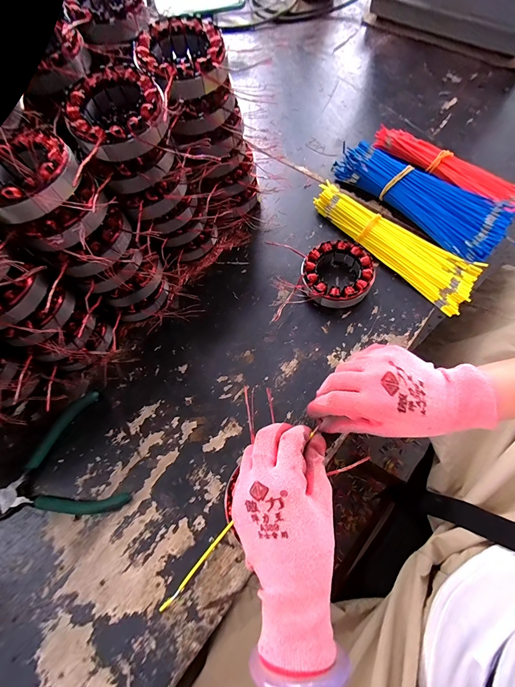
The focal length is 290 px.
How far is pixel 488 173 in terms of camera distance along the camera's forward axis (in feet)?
1.41

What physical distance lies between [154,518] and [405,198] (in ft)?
1.64

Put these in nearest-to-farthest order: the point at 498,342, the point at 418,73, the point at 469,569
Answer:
the point at 469,569
the point at 498,342
the point at 418,73

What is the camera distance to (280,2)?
67.2cm

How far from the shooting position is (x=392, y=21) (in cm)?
60.4

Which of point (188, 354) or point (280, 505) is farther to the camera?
point (188, 354)

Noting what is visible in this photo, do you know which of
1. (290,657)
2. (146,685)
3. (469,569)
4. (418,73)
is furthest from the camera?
(418,73)

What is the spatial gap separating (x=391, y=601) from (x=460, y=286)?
1.227 feet

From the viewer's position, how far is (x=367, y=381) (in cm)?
24.2

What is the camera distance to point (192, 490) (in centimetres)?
30.3

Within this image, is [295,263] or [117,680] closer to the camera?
[117,680]

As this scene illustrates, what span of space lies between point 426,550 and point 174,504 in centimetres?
30.4

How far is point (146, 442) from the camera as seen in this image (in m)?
0.33

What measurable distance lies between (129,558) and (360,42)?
3.156ft

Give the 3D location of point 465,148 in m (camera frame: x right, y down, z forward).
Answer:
(0.328, -0.308, 0.465)

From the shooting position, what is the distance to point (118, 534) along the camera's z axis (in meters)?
0.29

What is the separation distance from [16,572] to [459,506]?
493 millimetres

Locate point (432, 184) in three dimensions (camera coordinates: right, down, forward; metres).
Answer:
(0.242, -0.221, 0.407)

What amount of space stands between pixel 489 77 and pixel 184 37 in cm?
57.4

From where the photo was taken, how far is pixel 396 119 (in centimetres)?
50.8

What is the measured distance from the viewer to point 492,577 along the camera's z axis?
293 mm

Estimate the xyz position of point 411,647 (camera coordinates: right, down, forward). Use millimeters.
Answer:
(158, 312, 302)

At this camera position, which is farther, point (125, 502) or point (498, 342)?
point (498, 342)
